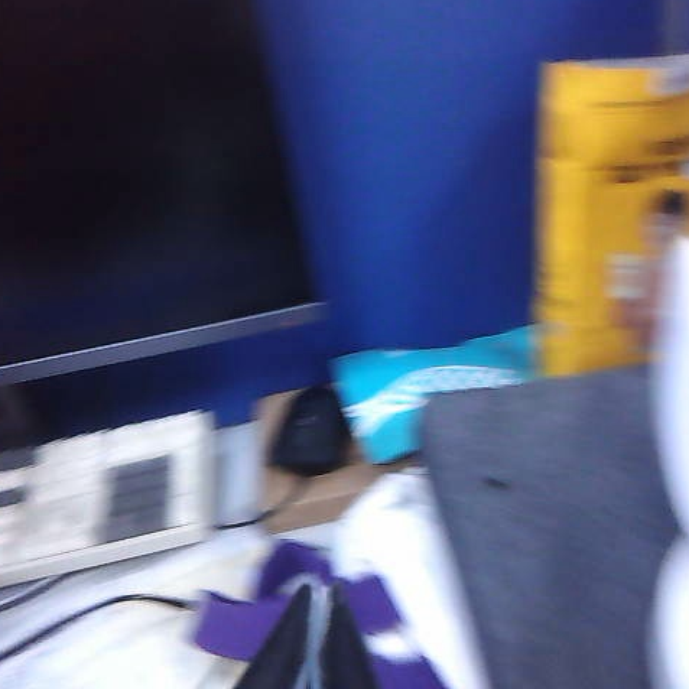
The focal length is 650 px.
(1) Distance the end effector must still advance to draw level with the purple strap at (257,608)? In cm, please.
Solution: Roughly 18.2 cm
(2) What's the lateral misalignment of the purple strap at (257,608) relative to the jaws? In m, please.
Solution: Left 0.067 m
